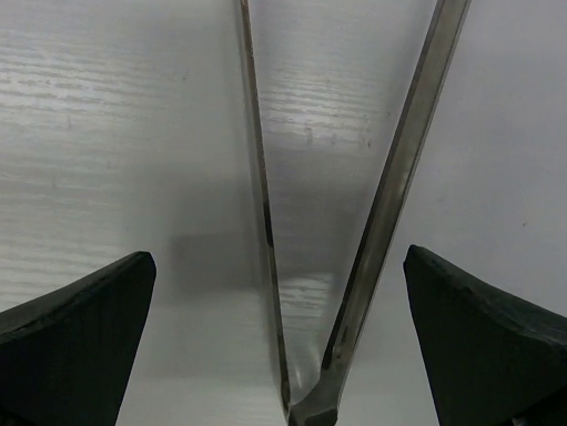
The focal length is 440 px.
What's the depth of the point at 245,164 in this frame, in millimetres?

Maybe 162 millimetres.

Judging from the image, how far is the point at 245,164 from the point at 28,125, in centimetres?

Best guess: 7.5 centimetres.

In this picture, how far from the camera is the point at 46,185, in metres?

It's roughly 0.154 metres from the lens.

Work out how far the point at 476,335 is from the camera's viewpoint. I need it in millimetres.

Its depth is about 91 millimetres.

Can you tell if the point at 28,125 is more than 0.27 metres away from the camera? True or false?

false

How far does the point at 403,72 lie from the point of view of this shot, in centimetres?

It's about 16.2 centimetres away.

